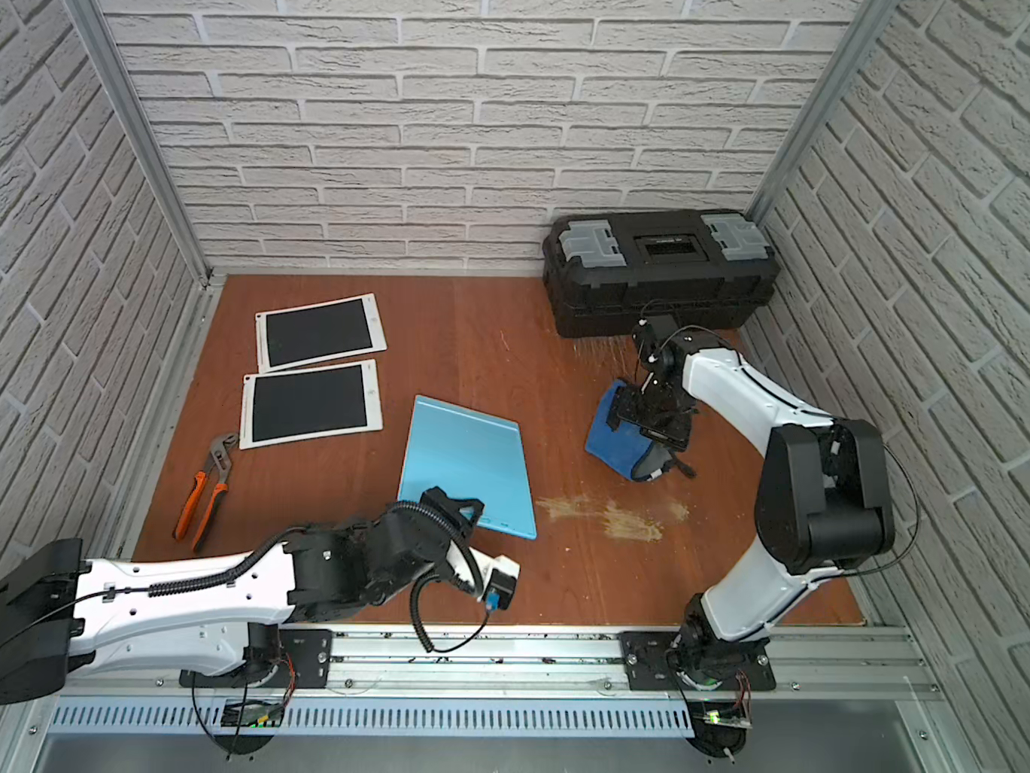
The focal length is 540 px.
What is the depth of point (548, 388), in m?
1.043
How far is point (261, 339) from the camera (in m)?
1.105
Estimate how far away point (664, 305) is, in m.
1.031
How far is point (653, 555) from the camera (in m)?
0.852
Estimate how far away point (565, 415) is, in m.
1.003
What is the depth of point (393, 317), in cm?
114.8
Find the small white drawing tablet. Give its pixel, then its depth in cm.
(325, 331), 112.6 cm
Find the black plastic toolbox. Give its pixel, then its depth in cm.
(609, 272), 99.9 cm
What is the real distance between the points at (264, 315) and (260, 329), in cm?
3.8
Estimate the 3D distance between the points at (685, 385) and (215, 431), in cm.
77.5
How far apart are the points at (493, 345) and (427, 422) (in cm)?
24.6
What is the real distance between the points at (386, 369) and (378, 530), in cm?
54.4
